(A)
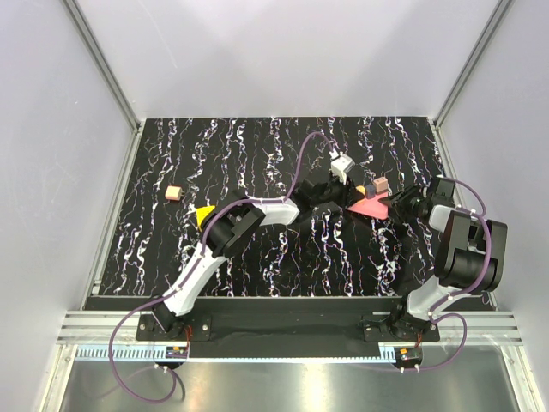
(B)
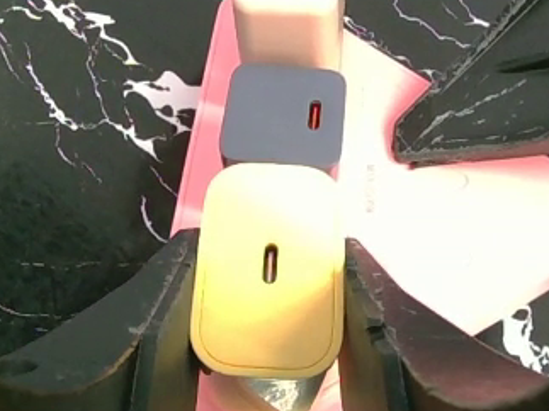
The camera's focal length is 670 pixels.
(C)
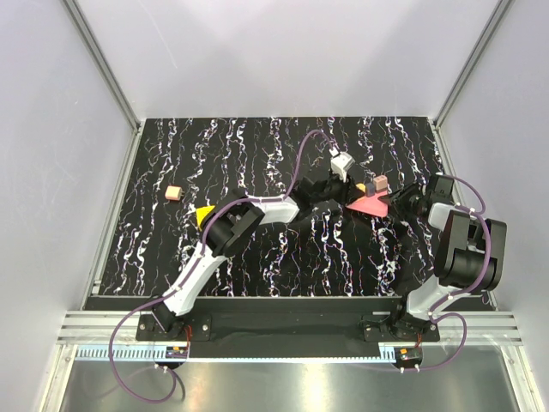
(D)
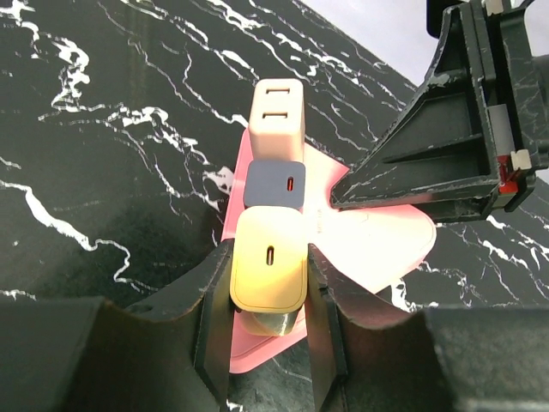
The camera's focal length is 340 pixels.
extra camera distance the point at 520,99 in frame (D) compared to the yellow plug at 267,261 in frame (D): 2.7 centimetres
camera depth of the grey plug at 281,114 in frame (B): 15.9 centimetres
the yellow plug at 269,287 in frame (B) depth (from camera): 12.4 centimetres
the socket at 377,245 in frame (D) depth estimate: 17.9 centimetres
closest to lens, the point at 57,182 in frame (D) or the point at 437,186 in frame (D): the point at 437,186 in frame (D)
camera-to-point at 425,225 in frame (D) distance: 18.2 centimetres
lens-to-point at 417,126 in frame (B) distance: 18.4 centimetres
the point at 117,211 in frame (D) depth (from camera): 19.5 centimetres
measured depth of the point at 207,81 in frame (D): 26.8 centimetres
